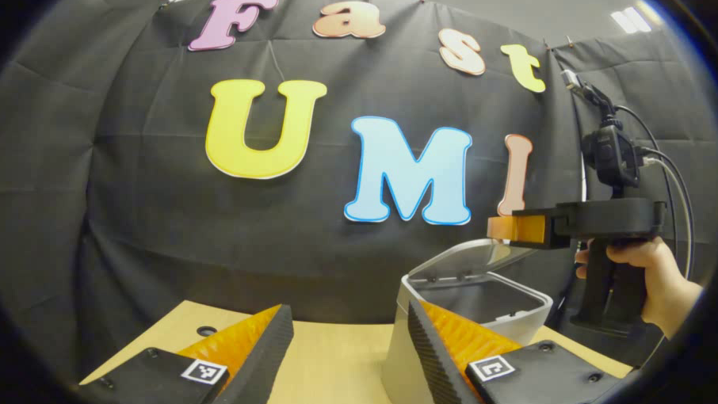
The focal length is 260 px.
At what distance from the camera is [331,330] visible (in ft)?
2.332

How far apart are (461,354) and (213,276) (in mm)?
836

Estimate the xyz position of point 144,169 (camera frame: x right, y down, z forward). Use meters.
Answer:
(-0.764, -0.126, 0.660)

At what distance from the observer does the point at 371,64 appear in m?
0.763

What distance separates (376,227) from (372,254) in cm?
9.4

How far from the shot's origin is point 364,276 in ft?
2.456

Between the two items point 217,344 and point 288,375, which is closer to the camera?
point 217,344

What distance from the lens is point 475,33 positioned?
2.711 ft

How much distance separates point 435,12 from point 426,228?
3.538 ft

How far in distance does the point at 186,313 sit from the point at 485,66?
5.076 feet

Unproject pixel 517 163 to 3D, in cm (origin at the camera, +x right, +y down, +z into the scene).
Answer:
(62.6, -16.5, 84.6)

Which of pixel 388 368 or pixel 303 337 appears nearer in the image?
pixel 388 368

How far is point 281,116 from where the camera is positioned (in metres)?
0.729

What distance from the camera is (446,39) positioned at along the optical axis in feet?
2.637

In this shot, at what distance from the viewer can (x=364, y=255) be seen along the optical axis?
0.746 meters

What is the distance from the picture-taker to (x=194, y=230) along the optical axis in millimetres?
692

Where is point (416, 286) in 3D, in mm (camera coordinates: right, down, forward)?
(117, 192, 476)

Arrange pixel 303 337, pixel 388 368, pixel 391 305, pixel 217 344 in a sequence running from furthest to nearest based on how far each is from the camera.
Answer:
pixel 391 305, pixel 303 337, pixel 388 368, pixel 217 344

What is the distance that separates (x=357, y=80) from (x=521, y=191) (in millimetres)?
768

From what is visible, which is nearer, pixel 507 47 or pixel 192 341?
pixel 192 341

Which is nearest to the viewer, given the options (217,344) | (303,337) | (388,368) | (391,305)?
(217,344)

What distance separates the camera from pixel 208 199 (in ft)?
2.286

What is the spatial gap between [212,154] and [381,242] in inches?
24.34
